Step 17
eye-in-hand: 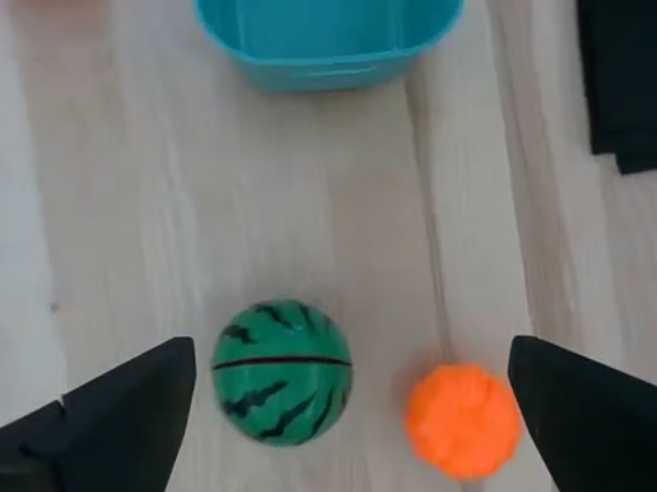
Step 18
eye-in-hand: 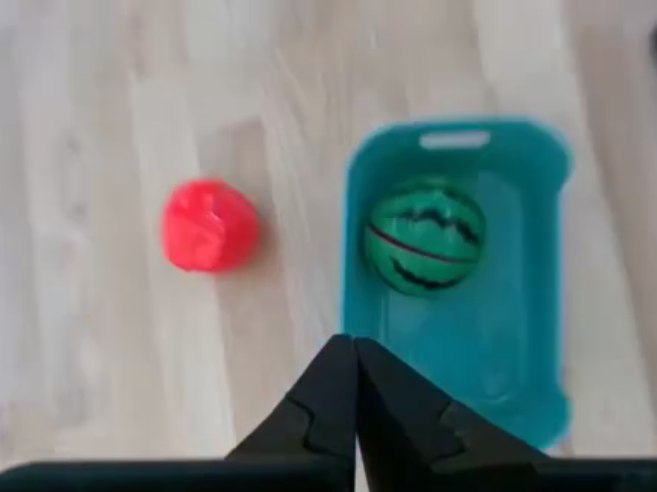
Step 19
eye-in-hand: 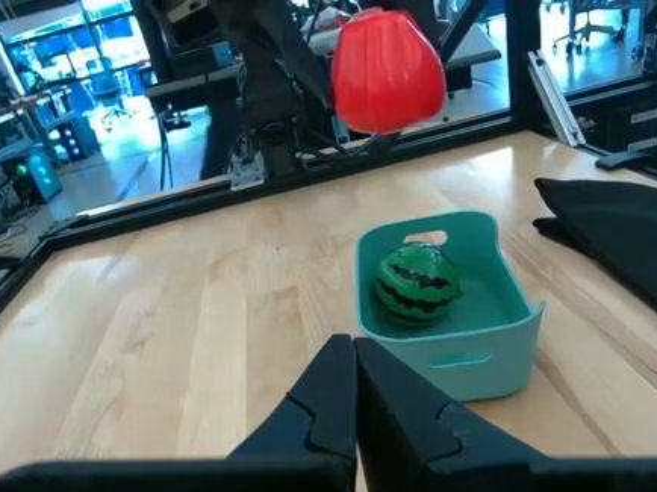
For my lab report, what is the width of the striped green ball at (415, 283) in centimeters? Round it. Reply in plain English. The true width of the striped green ball at (415, 283) is 6 cm.
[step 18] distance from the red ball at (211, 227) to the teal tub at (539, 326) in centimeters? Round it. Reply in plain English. A string stretched from the red ball at (211, 227) to the teal tub at (539, 326) would measure 18 cm.
